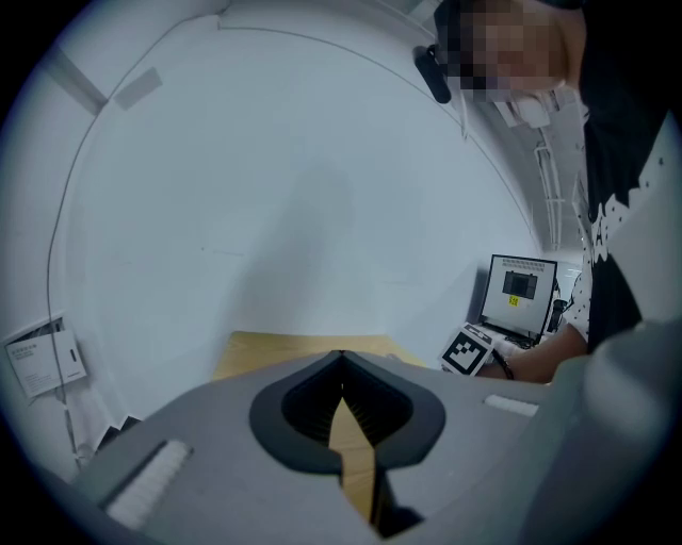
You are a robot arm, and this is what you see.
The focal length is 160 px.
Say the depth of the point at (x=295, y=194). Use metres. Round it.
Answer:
0.47 metres
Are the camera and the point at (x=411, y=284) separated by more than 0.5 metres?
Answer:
Yes
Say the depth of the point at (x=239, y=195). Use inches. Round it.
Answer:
16 inches
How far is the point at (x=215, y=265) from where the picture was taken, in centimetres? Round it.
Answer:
41 centimetres
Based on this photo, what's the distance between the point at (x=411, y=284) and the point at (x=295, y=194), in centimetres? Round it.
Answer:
58 centimetres
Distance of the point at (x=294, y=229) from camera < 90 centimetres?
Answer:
Yes
